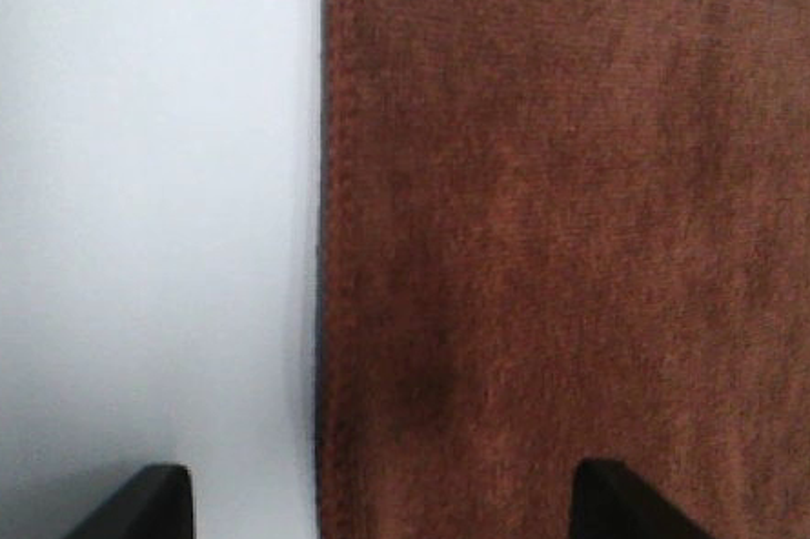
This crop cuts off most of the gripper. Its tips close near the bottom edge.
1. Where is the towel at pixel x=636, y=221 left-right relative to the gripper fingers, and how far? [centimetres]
5.4 cm to the right
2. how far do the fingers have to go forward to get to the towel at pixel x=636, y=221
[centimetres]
7.5 cm
